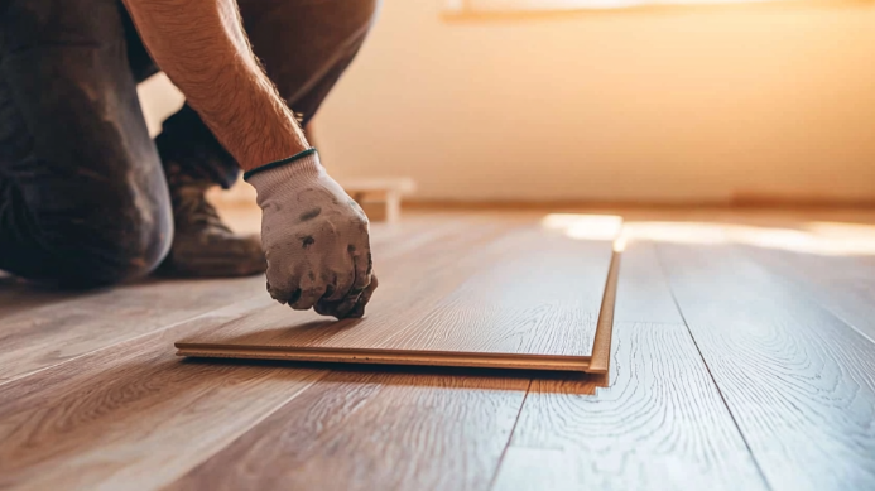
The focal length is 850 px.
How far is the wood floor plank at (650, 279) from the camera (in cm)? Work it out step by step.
Edges: (646, 241), (647, 323)
Actual span ≈ 11.2 cm
Apparent span = √((647 − 646)² + (323 − 241)²) = 82 px
Depth = focal length × actual span ÷ apparent span = 850 × 11.2 ÷ 82 = 116.1 cm
